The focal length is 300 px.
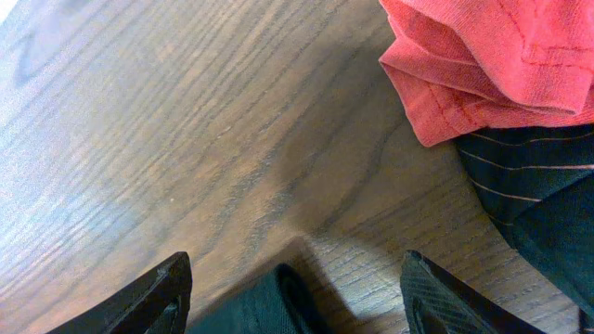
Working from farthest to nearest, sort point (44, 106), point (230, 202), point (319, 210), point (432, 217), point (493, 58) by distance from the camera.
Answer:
point (44, 106), point (230, 202), point (319, 210), point (432, 217), point (493, 58)

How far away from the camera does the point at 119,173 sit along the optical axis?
20.0 cm

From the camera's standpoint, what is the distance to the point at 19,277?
0.797ft

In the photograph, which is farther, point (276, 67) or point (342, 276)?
point (276, 67)

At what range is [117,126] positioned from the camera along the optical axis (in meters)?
0.21

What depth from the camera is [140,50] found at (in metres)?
0.20

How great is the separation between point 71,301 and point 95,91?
15.2cm

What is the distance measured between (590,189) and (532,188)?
12 millimetres

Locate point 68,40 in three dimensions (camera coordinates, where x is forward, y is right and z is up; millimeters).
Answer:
(247, -187, 104)

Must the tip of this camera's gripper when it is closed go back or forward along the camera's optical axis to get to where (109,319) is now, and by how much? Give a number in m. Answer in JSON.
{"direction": "back", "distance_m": 0.035}

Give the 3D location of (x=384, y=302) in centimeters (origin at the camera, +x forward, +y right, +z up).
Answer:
(11.9, 3.6, -5.5)

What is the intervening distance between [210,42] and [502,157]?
157 mm

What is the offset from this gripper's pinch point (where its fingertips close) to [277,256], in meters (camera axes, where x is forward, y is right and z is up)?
(0.047, -0.007, -0.008)

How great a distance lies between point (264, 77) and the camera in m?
0.16

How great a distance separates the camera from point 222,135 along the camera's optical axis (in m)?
0.16

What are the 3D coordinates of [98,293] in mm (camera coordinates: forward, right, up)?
(197, -129, -85)

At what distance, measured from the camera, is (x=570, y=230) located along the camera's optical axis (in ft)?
0.26

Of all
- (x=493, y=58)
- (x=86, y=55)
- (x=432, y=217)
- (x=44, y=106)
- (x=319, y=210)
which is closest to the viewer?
(x=493, y=58)

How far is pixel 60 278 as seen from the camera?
217 millimetres

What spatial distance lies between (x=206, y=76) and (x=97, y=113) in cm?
10.3

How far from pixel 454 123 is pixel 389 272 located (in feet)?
0.20

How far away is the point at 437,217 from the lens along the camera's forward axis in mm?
114

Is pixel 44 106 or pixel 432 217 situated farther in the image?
pixel 44 106

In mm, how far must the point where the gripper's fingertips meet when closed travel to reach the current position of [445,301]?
43

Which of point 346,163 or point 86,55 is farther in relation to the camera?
point 86,55

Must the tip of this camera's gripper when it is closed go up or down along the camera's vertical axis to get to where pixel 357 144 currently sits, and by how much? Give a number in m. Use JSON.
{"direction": "up", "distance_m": 0.044}

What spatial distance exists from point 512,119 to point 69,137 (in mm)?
279
